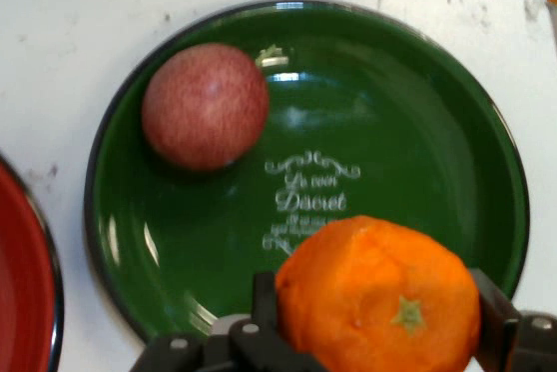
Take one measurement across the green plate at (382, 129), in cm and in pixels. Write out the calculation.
Physical size ≈ 22.6 cm
Edge pixels: (86, 186), (509, 133)
Size in pixels = √((509 − 86)² + (186 − 133)²) = 426 px
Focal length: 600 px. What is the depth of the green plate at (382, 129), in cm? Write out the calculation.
Distance from the camera = focal length × physical size ÷ size in pixels = 600 × 22.6 ÷ 426 = 31.8 cm
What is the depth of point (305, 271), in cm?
16.8
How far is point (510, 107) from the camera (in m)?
0.367
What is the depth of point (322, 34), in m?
0.351
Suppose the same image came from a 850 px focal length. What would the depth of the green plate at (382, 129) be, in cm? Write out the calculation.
Distance from the camera = focal length × physical size ÷ size in pixels = 850 × 22.6 ÷ 426 = 45.1 cm
